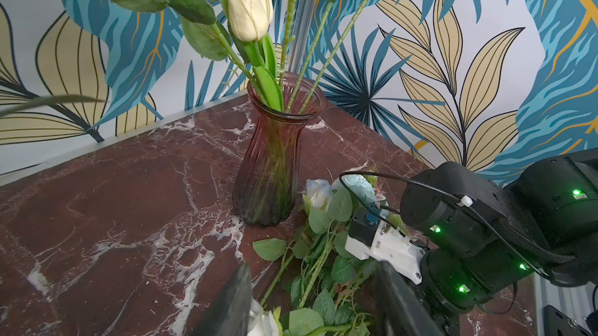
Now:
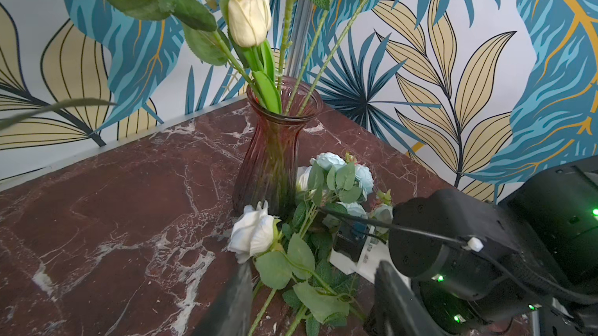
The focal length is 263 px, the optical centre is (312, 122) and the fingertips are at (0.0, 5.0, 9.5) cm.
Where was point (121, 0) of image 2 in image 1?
out of view
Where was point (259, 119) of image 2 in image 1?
[260, 116]
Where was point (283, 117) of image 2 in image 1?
[284, 114]
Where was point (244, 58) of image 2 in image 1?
[245, 53]
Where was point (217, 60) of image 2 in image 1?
[216, 55]
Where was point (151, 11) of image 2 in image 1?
[146, 2]
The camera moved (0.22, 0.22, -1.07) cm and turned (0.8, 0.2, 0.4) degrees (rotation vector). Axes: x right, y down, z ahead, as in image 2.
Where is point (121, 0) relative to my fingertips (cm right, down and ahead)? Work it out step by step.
Same point in image 1: out of view, so can't triangulate
Depth ≈ 18.1 cm
Right of the camera ≈ -13.2 cm
Down from the camera ≈ -7.9 cm
Offset = (right, down, depth) - fingertips = (-13.2, -7.9, 18.1) - (0.0, 5.0, 9.5) = (-13.2, -12.9, 8.6) cm
Between the fingers? no
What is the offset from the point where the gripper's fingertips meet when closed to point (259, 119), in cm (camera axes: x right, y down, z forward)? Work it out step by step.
Same point in image 1: (260, 116)
Lens distortion: small
With the camera's turn undone = (260, 116) rotated by (-0.8, -0.2, -0.4) degrees = (259, 120)
Parallax in y = 120 - 119 = 1 px, too small to triangulate
Depth ≈ 33.1 cm
Right of the camera = (x - centre x) · depth / focal length = (259 - 312) · 33.1 / 263 = -6.7 cm
Down from the camera = (y - centre y) · depth / focal length = (119 - 122) · 33.1 / 263 = -0.4 cm
Offset = (right, down, depth) - fingertips = (-6.7, -0.4, 33.1) - (0.0, 5.0, 9.5) = (-6.7, -5.4, 23.6) cm
Between the fingers? no
